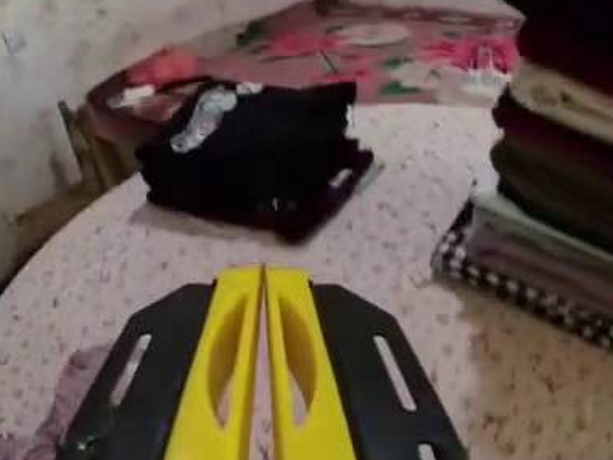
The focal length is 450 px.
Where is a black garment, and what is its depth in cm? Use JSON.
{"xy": [263, 158], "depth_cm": 66.7}
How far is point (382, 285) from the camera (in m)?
0.592
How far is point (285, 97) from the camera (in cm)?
75.3
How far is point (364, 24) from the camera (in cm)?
210.9
